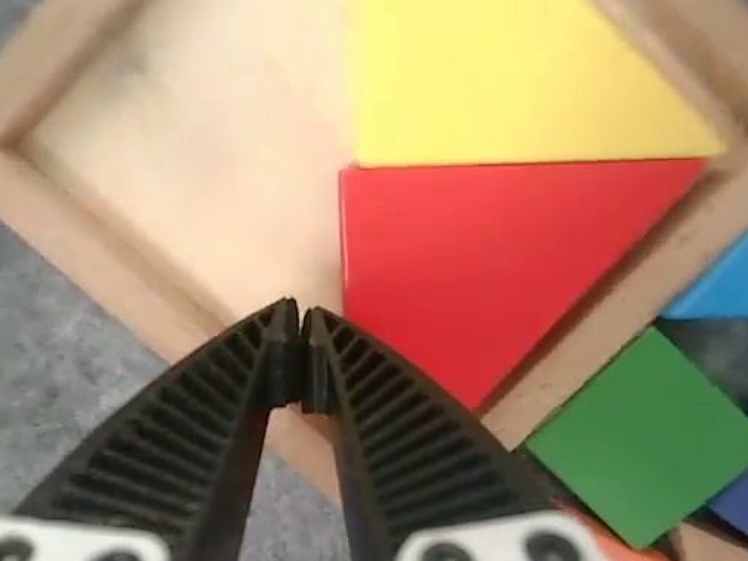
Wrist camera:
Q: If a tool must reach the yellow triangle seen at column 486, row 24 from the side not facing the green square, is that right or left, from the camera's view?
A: left
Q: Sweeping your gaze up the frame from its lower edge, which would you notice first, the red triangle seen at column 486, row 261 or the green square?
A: the green square
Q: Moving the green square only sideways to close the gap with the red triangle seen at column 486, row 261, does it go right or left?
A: left
